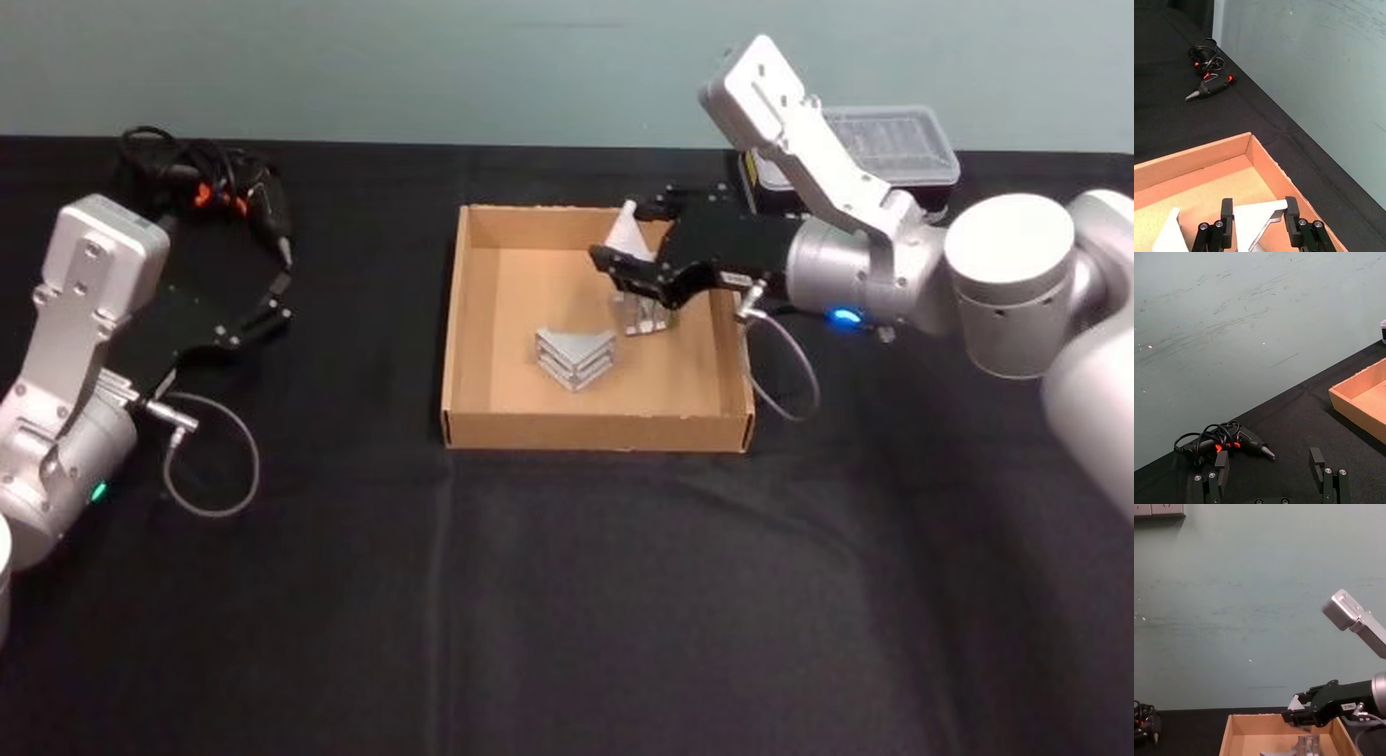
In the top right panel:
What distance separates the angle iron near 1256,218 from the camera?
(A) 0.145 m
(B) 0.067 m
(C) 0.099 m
A
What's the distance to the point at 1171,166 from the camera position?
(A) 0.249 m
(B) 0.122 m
A
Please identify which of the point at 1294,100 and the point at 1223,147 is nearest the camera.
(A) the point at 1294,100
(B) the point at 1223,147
B
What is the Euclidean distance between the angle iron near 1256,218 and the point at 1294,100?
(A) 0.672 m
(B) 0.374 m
A
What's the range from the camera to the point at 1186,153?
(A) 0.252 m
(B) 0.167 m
A
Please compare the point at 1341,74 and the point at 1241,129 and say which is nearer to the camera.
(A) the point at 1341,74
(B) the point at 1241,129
B
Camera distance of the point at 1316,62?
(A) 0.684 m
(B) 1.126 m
A
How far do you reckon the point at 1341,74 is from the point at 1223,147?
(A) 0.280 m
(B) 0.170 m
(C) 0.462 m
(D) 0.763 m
C
